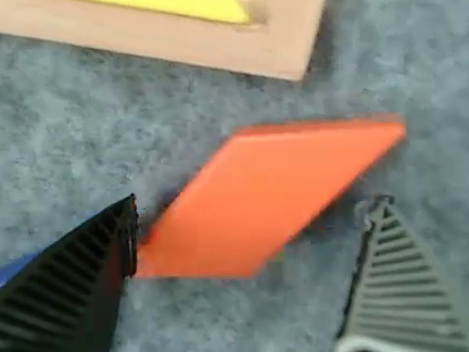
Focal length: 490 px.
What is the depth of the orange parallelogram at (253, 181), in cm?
11.5
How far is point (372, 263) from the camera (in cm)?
9.3
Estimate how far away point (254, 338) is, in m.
0.136
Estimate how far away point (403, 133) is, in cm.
11.0
